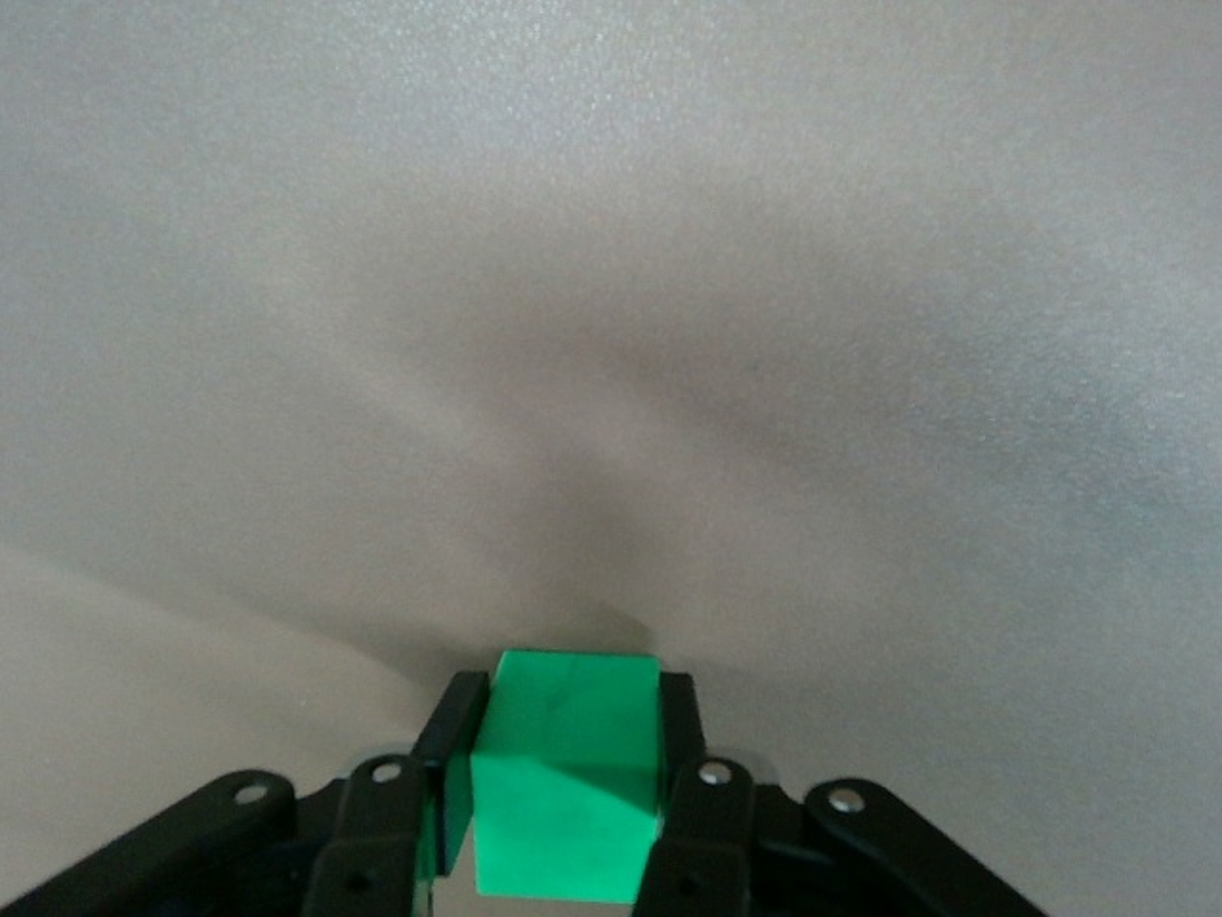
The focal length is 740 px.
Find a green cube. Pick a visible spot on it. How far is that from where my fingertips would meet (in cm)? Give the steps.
Where the fingertips would meet: pixel (570, 746), depth ≈ 16.4 cm
Green cube: pixel (568, 772), depth ≈ 13.0 cm
Ahead = object depth - fingertip depth = 13.0 - 16.4 = -3.4 cm
Right of the fingertips ≈ 0.2 cm
Down from the fingertips ≈ -0.8 cm
Straight-line distance = √(ahead² + right² + down²) = √((-3.4)² + 0.2² + (-0.8)²) = 3.5 cm
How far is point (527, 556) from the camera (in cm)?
15.2
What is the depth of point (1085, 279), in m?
0.123
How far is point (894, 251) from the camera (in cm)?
12.4
